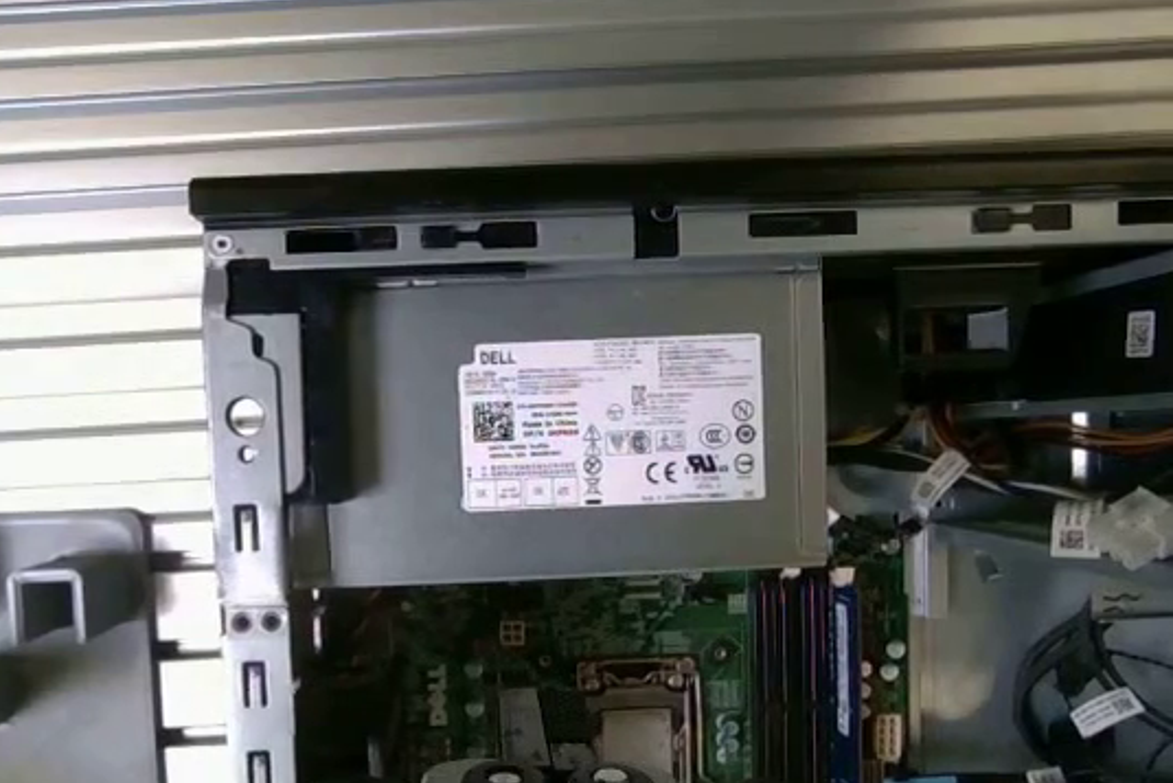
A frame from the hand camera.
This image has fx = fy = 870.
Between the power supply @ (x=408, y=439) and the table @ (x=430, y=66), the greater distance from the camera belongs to the table.
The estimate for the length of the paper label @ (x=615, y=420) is 3 in.
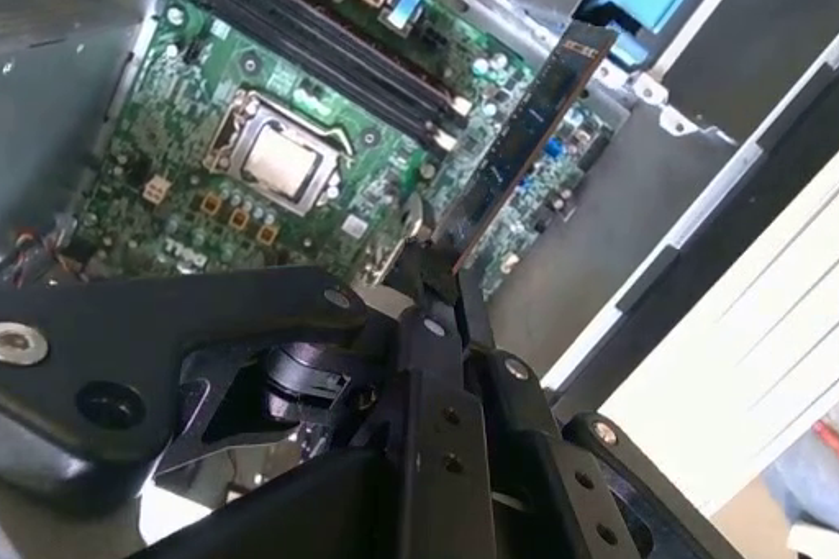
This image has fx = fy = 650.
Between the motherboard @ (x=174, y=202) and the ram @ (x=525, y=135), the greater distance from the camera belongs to the motherboard.
